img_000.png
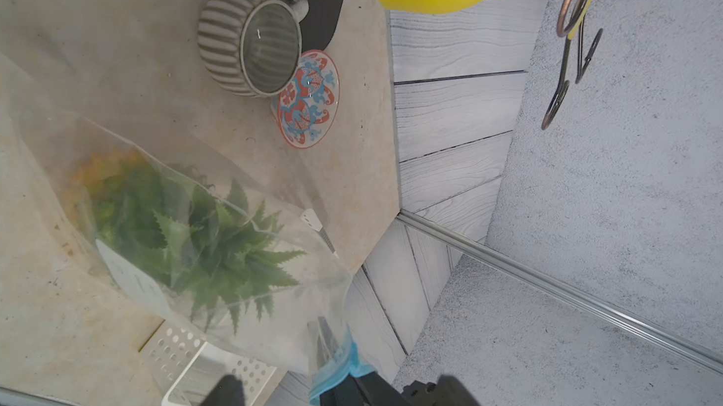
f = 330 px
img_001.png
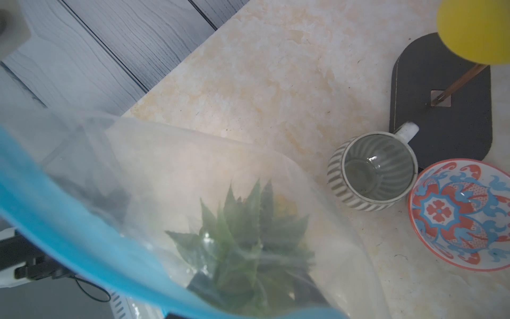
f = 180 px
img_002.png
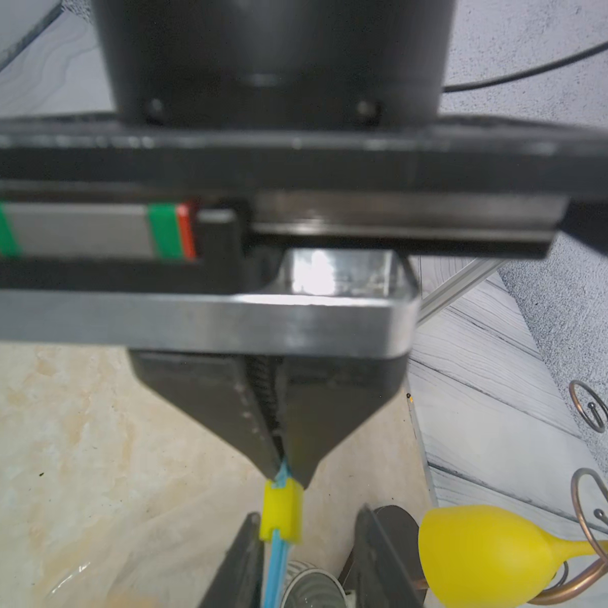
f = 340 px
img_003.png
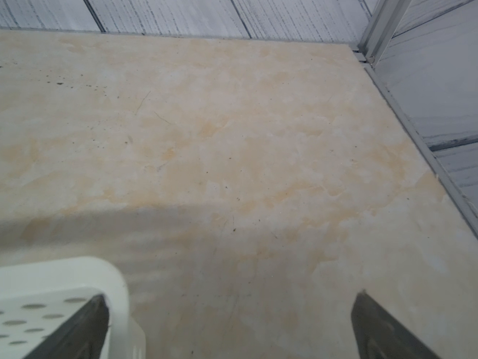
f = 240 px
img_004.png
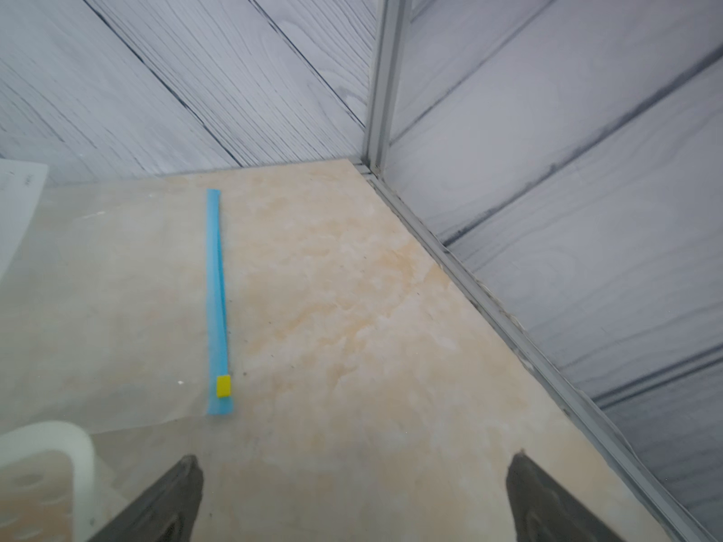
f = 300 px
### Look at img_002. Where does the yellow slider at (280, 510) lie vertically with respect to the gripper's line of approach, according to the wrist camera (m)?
Up by 0.006 m

